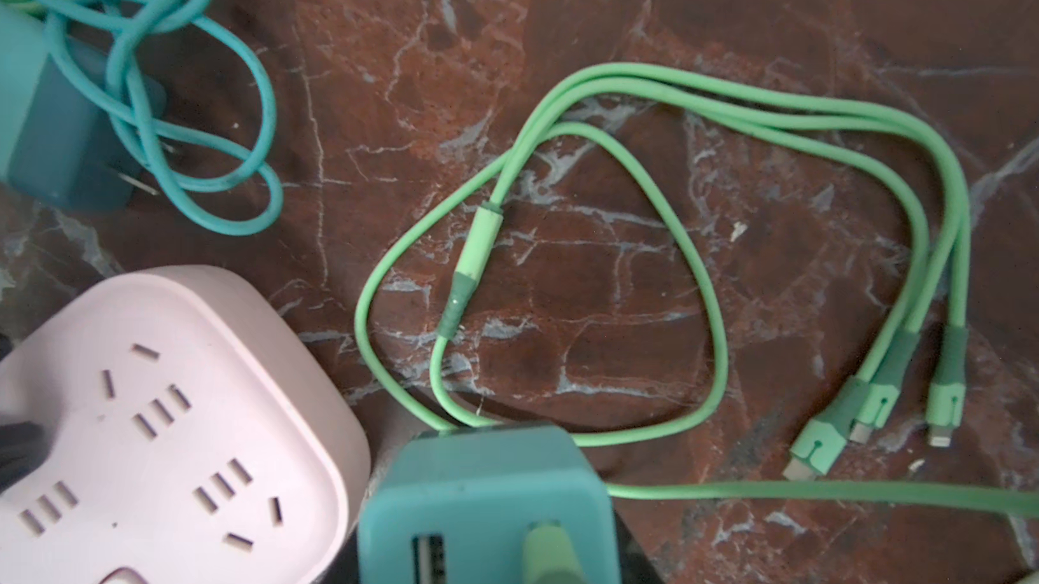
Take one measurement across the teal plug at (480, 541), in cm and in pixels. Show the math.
Physical size: about 4.0 cm
Opposite edges: (357, 545), (615, 537)
Size in the image = sqrt((615 - 357)^2 + (545 - 537)^2) = 258 px
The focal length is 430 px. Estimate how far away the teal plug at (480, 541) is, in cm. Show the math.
Distance = focal length * physical size / size in the image = 430 * 4.0 / 258 = 6.7 cm
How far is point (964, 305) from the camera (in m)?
0.141
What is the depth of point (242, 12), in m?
0.136
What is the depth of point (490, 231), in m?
0.127
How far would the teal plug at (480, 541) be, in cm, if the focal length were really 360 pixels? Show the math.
Distance = focal length * physical size / size in the image = 360 * 4.0 / 258 = 5.6 cm
